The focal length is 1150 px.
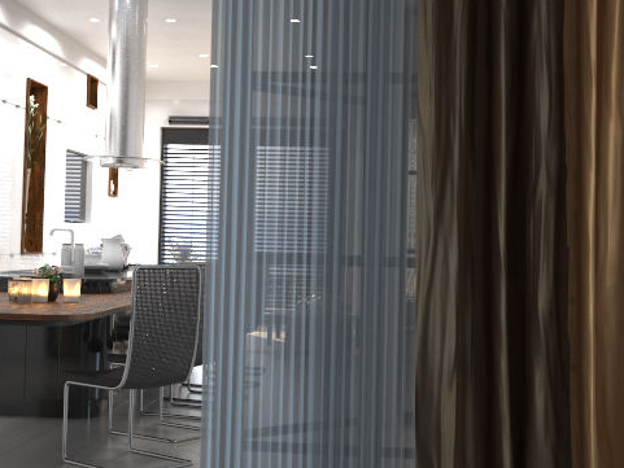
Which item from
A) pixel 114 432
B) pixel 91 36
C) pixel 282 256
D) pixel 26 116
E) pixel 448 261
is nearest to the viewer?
pixel 448 261

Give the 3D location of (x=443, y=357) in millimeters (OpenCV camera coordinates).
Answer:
(311, 293, 2772)

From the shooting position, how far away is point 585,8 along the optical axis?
9.29 feet

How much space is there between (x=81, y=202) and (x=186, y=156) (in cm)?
284

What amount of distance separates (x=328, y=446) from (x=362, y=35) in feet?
3.45

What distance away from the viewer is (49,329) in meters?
7.09

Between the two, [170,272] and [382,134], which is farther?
[170,272]

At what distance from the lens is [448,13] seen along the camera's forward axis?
2822mm

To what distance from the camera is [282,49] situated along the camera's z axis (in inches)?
117

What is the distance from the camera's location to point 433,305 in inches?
109

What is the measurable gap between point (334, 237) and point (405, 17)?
0.59 metres

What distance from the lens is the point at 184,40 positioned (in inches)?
499

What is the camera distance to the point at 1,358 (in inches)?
280

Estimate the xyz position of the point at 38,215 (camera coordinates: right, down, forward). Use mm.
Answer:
(-2850, -189, 11864)

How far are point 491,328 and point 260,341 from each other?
58cm

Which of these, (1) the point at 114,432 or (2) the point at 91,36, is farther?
(2) the point at 91,36

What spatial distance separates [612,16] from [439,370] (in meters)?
0.97

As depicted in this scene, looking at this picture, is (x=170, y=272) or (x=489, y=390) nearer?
(x=489, y=390)

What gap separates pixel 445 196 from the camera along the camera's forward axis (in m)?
2.80

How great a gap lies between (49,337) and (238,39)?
4503mm

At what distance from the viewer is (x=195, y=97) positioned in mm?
15852

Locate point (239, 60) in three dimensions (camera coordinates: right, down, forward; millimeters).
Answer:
(-189, -452, 2972)

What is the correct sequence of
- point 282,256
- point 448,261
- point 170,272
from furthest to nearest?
point 170,272, point 282,256, point 448,261
